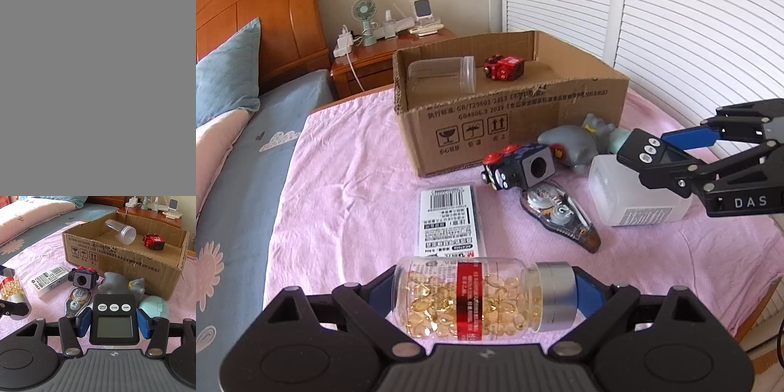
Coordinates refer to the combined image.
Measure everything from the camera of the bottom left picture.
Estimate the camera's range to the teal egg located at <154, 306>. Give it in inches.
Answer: 9 in.
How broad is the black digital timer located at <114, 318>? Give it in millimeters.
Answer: 38 mm.
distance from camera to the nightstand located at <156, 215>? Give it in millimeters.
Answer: 933 mm.
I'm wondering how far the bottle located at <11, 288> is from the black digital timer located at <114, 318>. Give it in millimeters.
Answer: 166 mm.
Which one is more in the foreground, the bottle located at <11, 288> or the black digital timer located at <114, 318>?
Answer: The black digital timer.
